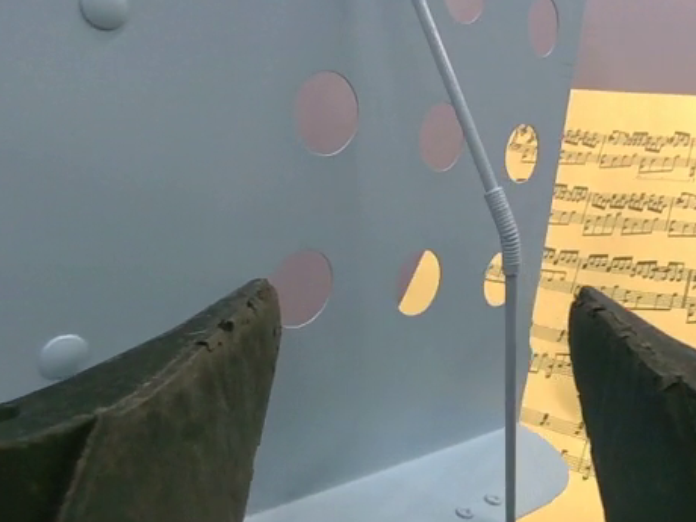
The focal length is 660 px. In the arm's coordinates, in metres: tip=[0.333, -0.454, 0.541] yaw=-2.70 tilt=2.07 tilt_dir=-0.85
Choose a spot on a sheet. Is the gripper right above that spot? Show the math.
Sheet: pixel (686, 253)
Where the gripper would land: (298, 519)
Error right in the image ~ 0.158 m
Error up in the image ~ 0.203 m
Image right, in the arm's axes = (cos(yaw), sin(yaw)) = (cos(-2.70), sin(-2.70)) = (-0.904, -0.427)
Image up, in the arm's axes = (-sin(yaw), cos(yaw)) = (0.427, -0.904)
Move = error right * image right + error up * image up = 0.158 * (-0.904, -0.427) + 0.203 * (0.427, -0.904) = (-0.056, -0.251) m
Target = tip + move = (0.333, -0.454) + (-0.056, -0.251) = (0.277, -0.705) m
Length of the move = sqrt((-0.056)**2 + (-0.251)**2) = 0.257 m
Lined up (within 0.02 m)? 0.257 >= 0.02, so no
